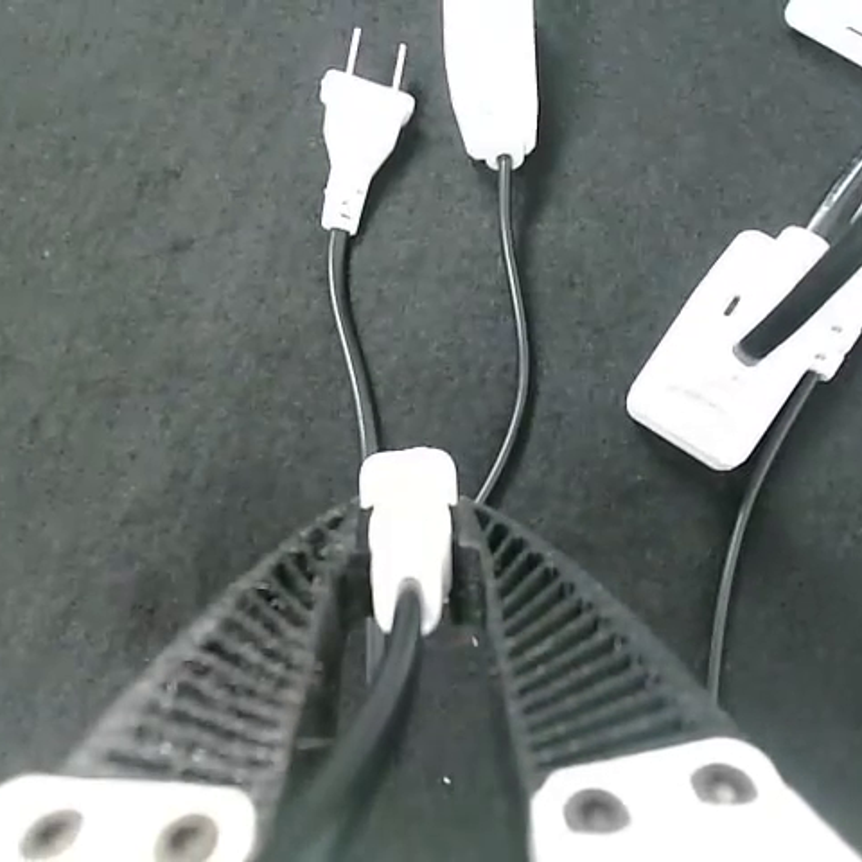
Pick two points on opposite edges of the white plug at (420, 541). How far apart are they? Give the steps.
Real size ≈ 1.3 cm
Endpoints: (369, 541), (451, 541)
Size in the image = 451 − 369 = 82 px
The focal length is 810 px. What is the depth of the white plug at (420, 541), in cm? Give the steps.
Depth = focal length × real size ÷ size in the image = 810 × 1.3 ÷ 82 = 12.8 cm
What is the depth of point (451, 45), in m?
0.207
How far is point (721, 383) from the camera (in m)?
0.181
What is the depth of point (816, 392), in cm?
19.6
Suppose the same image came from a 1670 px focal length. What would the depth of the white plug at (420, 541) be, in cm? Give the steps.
Depth = focal length × real size ÷ size in the image = 1670 × 1.3 ÷ 82 = 26.5 cm
